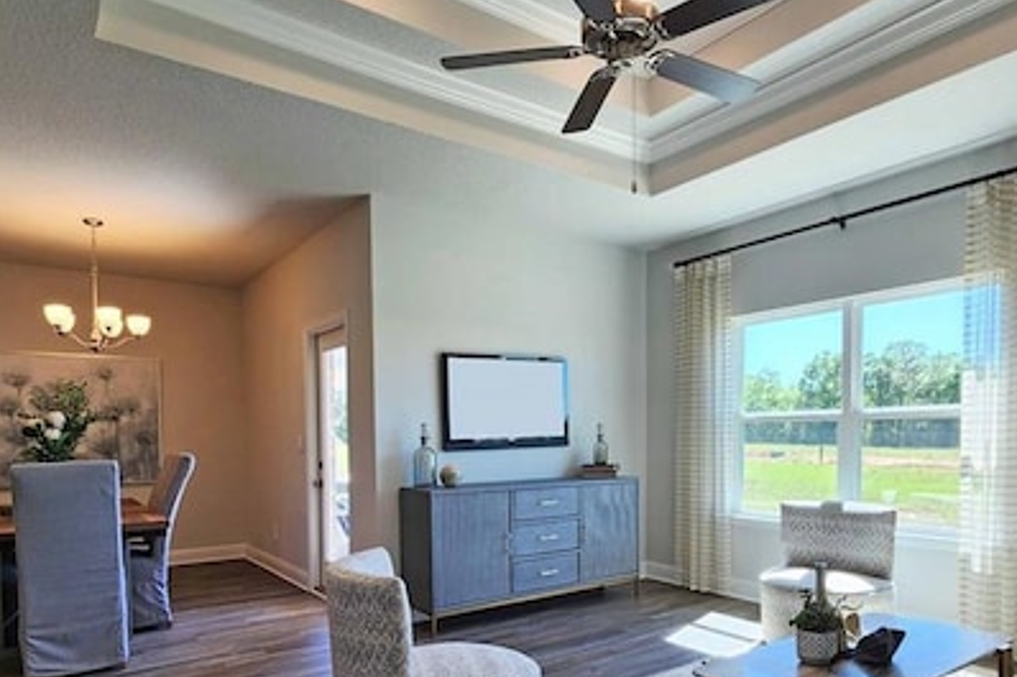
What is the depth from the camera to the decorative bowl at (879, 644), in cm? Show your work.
Edges: (853, 647), (900, 647)
Physical span across the view ≈ 16.1 cm
Apparent span = 900 - 853 = 47 px
Focal length ≈ 670 px
Distance = focal length × physical span / apparent span = 670 × 16.1 / 47 = 229.5 cm
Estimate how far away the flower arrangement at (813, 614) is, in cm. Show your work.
Edges: (789, 622), (843, 622)
Physical span across the view ≈ 18.9 cm
Apparent span = 843 - 789 = 54 px
Distance = focal length × physical span / apparent span = 670 × 18.9 / 54 = 234.5 cm
